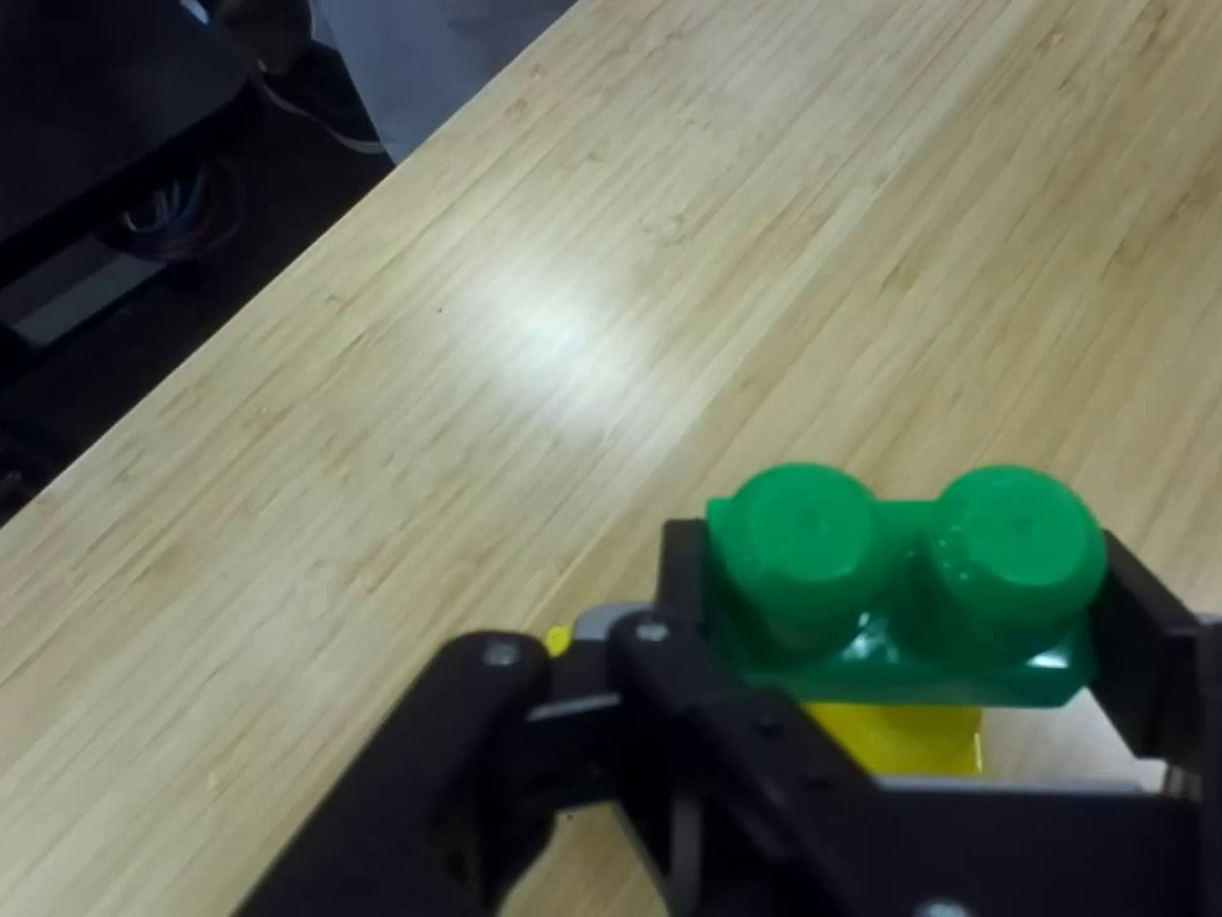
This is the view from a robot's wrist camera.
Based on the photo, the length of the green block is estimated at 2 in.
